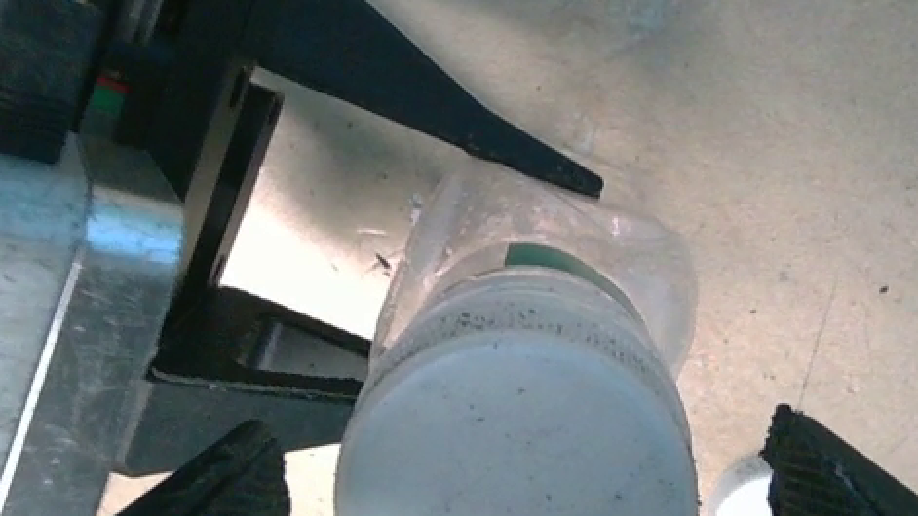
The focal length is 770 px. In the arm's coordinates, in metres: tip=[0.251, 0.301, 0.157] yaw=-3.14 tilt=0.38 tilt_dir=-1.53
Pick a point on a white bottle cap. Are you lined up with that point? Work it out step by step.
White bottle cap: at (517, 476)
Going straight down, the gripper lands at: (526, 458)
Error right in the picture ≈ -0.001 m
Error up in the picture ≈ 0.006 m, ignoring height (the point only appears below the landing spot because of the viewpoint)
Picture right, in the arm's axes = (cos(yaw), sin(yaw)) = (cos(-3.14), sin(-3.14)) = (-1.000, -0.002)
Picture up, in the arm's axes = (-sin(yaw), cos(yaw)) = (0.002, -1.000)
Move = error right × picture right + error up × picture up = -0.001 × (-1.000, -0.002) + 0.006 × (0.002, -1.000) = (0.001, -0.006) m
Target = tip + move = (0.251, 0.301) + (0.001, -0.006) = (0.252, 0.295) m
Distance to move = √(0.001² + (-0.006)²) = 0.006 m
Lined up (within 0.02 m)? 0.006 < 0.02, so yes
